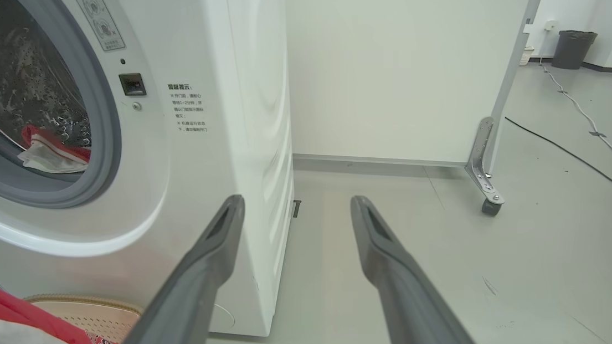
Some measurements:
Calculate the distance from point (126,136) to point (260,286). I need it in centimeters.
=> 27.3
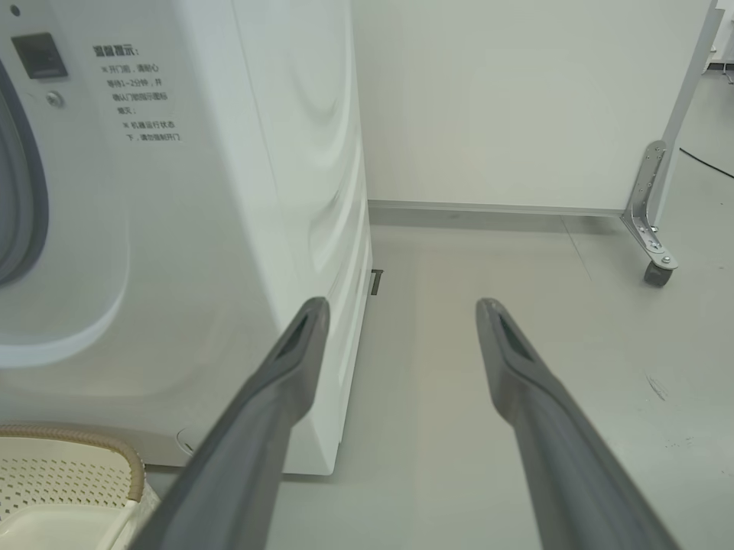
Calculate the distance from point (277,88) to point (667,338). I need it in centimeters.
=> 70.4
